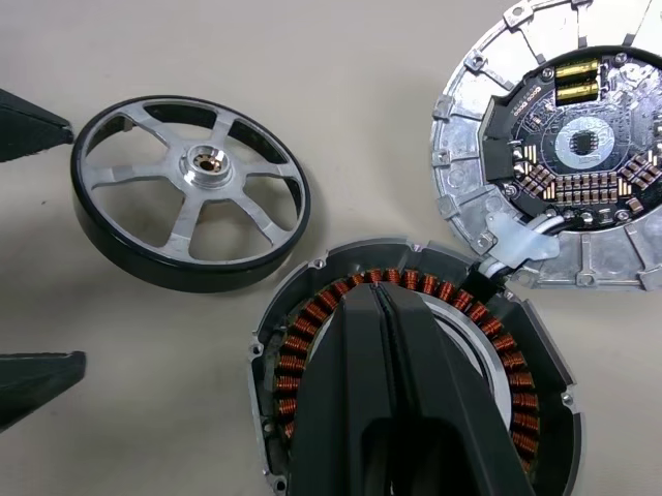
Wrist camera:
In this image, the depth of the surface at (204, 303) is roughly 14.4 cm.
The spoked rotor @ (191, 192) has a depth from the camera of 13.5 cm.
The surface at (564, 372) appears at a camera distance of 11.8 cm.
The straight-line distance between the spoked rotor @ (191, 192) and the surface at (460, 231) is 9.1 cm.
